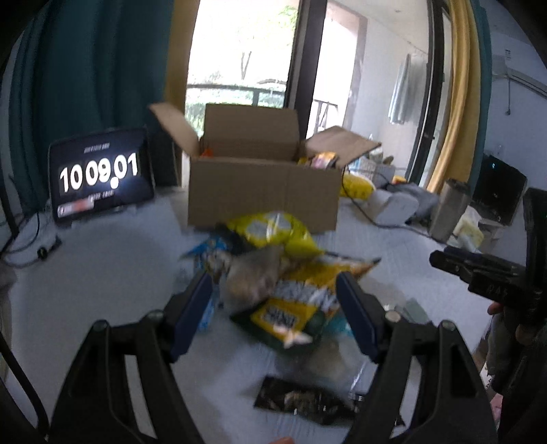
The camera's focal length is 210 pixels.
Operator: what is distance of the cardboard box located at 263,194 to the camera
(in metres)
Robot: Maybe 0.334 m.
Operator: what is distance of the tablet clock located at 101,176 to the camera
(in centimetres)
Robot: I'd estimate 31.9 cm.
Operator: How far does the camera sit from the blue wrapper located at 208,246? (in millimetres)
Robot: 274 mm.
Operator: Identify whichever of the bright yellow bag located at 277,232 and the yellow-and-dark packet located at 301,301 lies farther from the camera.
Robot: The bright yellow bag is the farther one.
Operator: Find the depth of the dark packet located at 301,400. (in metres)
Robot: Around 0.144 m.
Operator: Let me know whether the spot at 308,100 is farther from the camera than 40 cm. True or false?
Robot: True.
